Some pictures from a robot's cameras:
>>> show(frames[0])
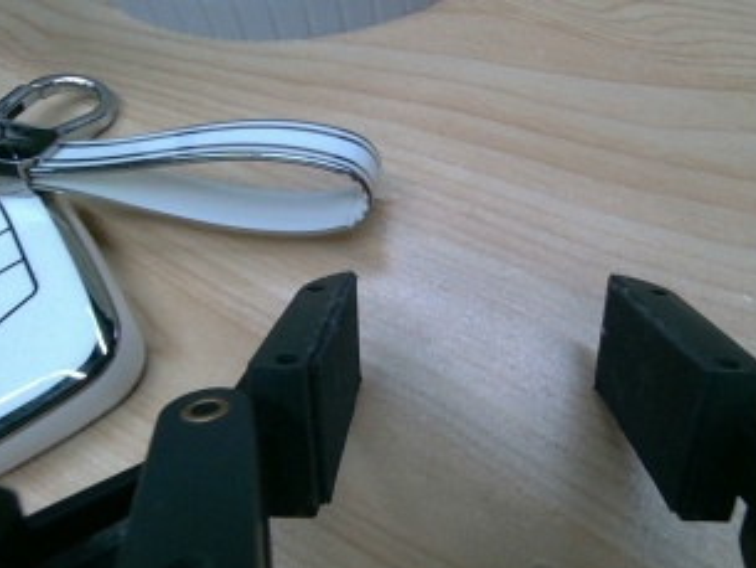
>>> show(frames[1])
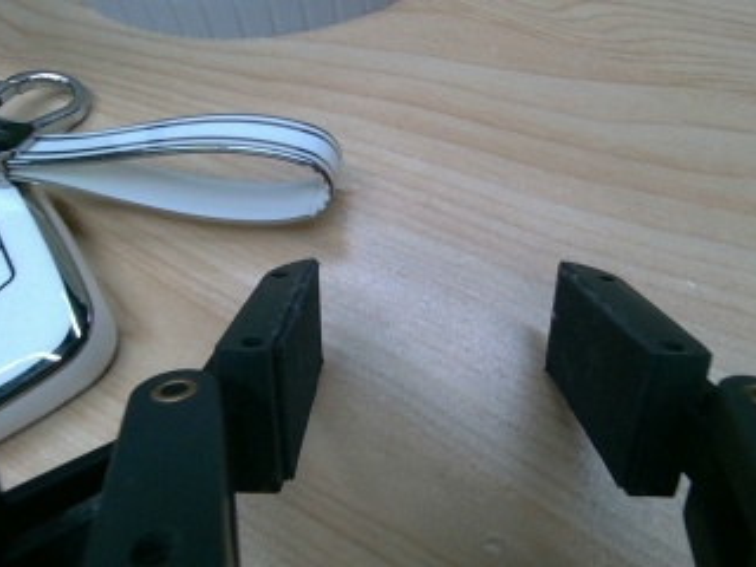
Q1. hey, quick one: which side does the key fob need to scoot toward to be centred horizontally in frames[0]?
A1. Right

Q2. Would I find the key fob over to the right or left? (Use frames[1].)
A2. Left

